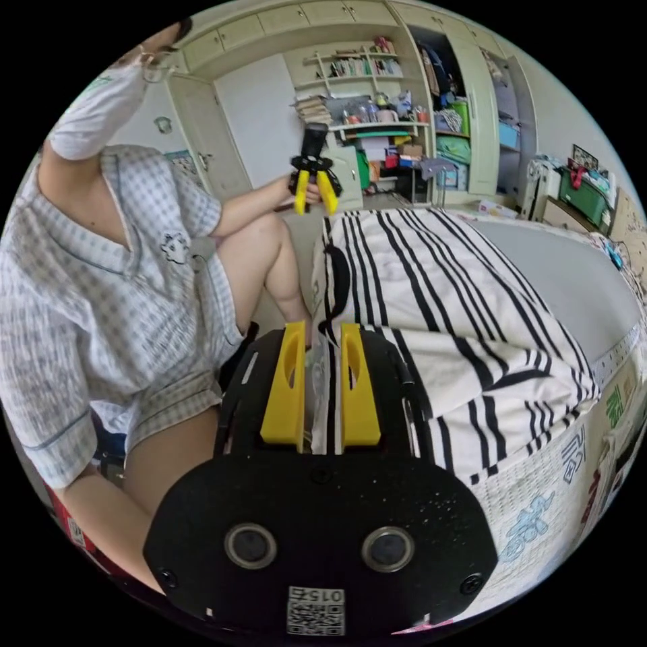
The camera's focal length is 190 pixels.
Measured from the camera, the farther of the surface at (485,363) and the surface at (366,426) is the surface at (485,363).
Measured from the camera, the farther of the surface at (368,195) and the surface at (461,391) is the surface at (368,195).
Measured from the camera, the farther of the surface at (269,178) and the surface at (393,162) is the surface at (269,178).
